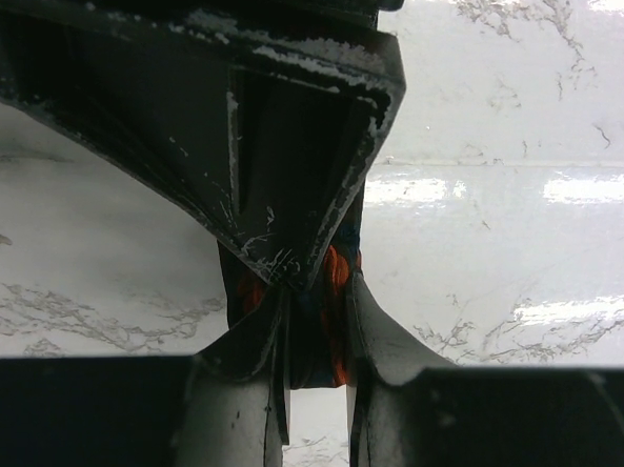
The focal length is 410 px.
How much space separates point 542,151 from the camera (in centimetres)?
16.8

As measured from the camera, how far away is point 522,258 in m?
0.186

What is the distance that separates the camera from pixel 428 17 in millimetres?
142

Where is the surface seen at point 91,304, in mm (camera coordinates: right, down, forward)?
(-88, 28, 167)

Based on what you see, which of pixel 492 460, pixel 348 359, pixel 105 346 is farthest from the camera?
pixel 105 346

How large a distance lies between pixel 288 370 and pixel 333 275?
3.4 cm

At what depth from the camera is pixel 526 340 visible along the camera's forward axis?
0.674 feet

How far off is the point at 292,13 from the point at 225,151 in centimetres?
3.2

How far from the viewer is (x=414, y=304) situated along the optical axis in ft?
0.615

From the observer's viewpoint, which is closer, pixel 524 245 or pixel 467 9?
pixel 467 9

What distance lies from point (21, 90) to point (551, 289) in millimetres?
214

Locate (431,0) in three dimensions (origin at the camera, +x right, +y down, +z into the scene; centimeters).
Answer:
(4.2, -8.1, 14.1)

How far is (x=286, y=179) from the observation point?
0.298 feet

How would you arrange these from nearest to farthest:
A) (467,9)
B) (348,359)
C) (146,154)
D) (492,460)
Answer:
(492,460), (146,154), (348,359), (467,9)

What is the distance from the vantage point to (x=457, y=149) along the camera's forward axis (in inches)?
6.40

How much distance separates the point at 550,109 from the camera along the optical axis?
16.1cm

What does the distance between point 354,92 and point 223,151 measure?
38 mm

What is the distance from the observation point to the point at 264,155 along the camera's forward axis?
0.285 ft

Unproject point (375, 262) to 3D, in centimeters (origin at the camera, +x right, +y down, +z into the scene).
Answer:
(2.7, 1.2, 17.7)

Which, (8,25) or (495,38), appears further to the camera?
(495,38)

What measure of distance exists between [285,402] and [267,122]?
0.221 feet

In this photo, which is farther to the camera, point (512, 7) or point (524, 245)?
point (524, 245)

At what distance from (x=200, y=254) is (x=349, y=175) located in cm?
10.3
